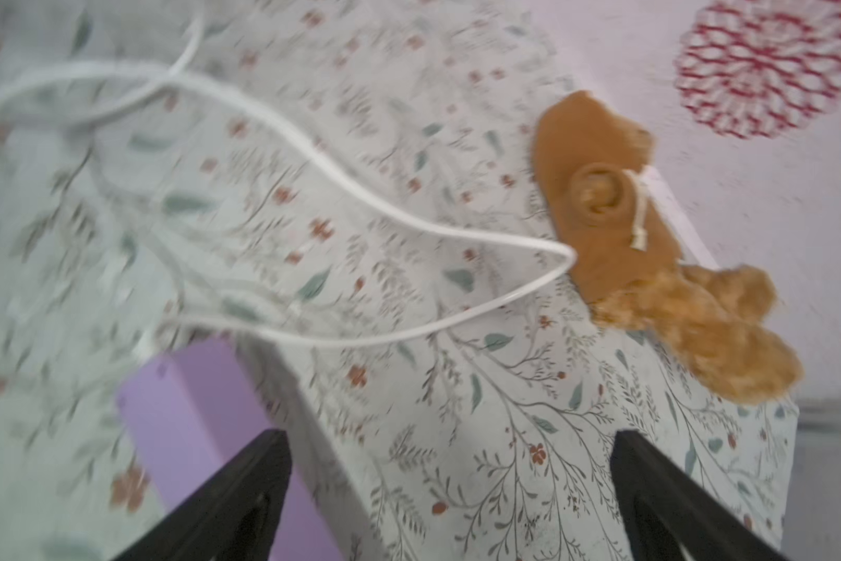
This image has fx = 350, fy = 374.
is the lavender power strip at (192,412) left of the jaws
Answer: yes
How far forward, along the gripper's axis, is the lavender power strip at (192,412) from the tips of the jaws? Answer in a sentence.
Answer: Looking down the gripper's axis, the fingertips are behind the lavender power strip at (192,412) by 4.4 centimetres.
